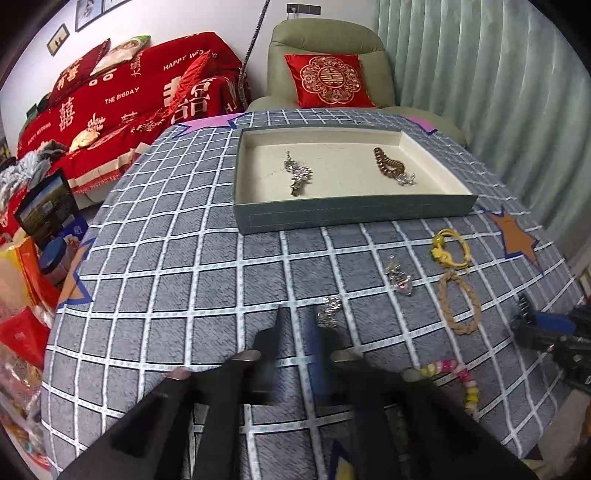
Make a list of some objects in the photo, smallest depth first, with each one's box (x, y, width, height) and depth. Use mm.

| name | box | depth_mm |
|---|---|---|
| colorful beaded bracelet | [420, 360, 59, 56] | 119 |
| tan braided bracelet | [438, 271, 44, 64] | 143 |
| silver hair clip | [317, 296, 25, 32] | 158 |
| silver hair clip | [385, 256, 28, 40] | 174 |
| yellow hair tie | [431, 229, 40, 40] | 191 |
| shallow rectangular box | [234, 126, 243, 108] | 263 |
| silver hair clip | [284, 151, 28, 45] | 268 |
| silver hair clip | [394, 172, 22, 14] | 279 |
| red cushion | [167, 51, 50, 62] | 766 |
| red cushion | [285, 55, 91, 54] | 889 |

